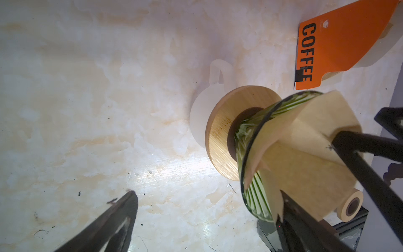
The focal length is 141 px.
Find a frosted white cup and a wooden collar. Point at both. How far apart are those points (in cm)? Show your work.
Frosted white cup: at (198, 113), depth: about 22.9 cm
Wooden collar: at (220, 135), depth: about 13.7 cm
Offset in the image plane: about 3.4 cm
Depth offset = 22.9 - 13.7 = 9.2 cm
Straight-line distance = sqrt(offset in the image plane^2 + depth offset^2) = sqrt(3.4^2 + 9.2^2) = 9.8 cm
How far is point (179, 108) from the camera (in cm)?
21.7
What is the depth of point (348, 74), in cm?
32.7
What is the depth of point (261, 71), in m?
0.251
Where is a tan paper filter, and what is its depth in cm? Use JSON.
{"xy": [305, 152], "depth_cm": 12.9}
